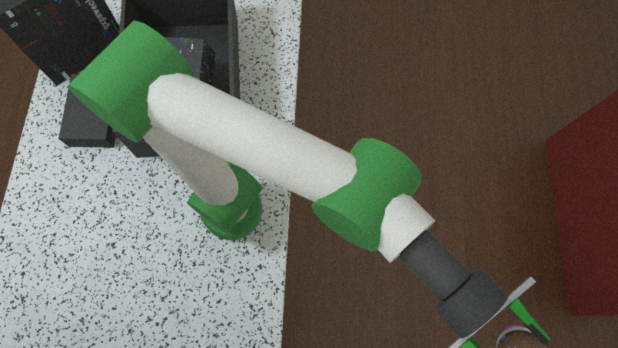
1. How far is the box at column 53, row 23 located from the spot at pixel column 364, row 15? Round it.
152 centimetres
2. Checking: how far is the spot at pixel column 375, row 180 from the spot at pixel column 448, row 81? Round it.
164 centimetres
3. Range to the box at column 53, row 23? Round it.
76 centimetres
4. How far away does the spot at pixel column 395, row 187 sit from the point where this was shot? Round it.
44 centimetres
